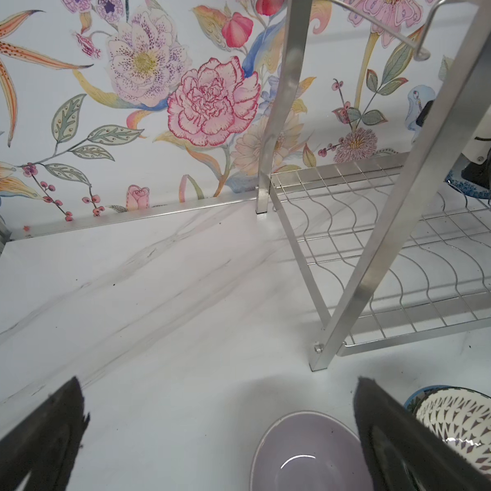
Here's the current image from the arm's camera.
### Moving sideways at a steady speed, the white lattice bowl at (x=481, y=428) would exit the picture slowest by heading which way, left or right?
Left

### If the camera had to dodge the dish rack at (x=388, y=220), which way should it dodge, left or right?
Left

### Which side of the image, right or left, is farther from the white lattice bowl at (x=481, y=428)?
Left

